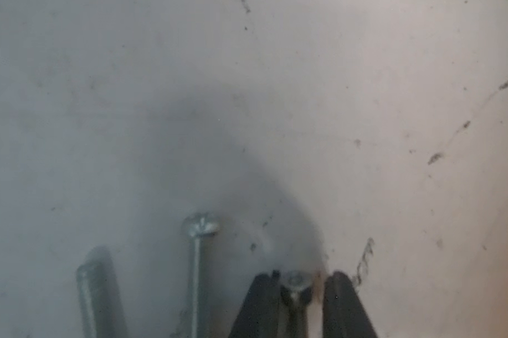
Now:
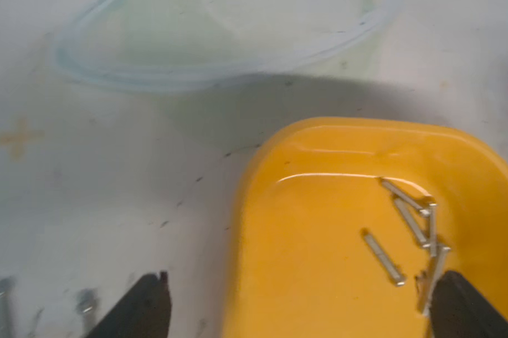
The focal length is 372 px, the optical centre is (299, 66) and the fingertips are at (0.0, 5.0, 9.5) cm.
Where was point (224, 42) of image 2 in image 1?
out of view
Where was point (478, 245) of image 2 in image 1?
out of view
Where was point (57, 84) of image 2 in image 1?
out of view
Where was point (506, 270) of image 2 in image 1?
out of view
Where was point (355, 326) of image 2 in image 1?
out of view
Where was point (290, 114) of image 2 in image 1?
out of view
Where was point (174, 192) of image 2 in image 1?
[458, 102]
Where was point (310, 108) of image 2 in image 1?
out of view
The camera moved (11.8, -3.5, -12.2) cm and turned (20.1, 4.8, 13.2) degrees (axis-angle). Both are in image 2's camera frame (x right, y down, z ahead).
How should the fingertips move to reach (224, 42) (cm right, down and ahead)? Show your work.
Match in image 1: out of view, so can't triangulate
Depth by eye ≈ 26.9 cm
Right of the camera = (x - centre x) × depth / focal length = (224 - 299) × 26.9 / 372 = -5.4 cm
Down from the camera = (y - centre y) × depth / focal length = (42 - 66) × 26.9 / 372 = -1.7 cm
From the fingertips = (right, down, depth) - fingertips = (-5.4, -1.7, 26.9) - (0.0, 5.0, 9.5) = (-5.4, -6.7, 17.4) cm
Between the fingers? no
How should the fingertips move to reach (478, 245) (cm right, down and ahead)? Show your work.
Match in image 1: out of view, so can't triangulate
Depth by eye ≈ 23.6 cm
Right of the camera ≈ 11.4 cm
Down from the camera ≈ 10.6 cm
From the fingertips = (right, down, depth) - fingertips = (11.4, 10.6, 23.6) - (0.0, 5.0, 9.5) = (11.4, 5.6, 14.1) cm
Between the fingers? no
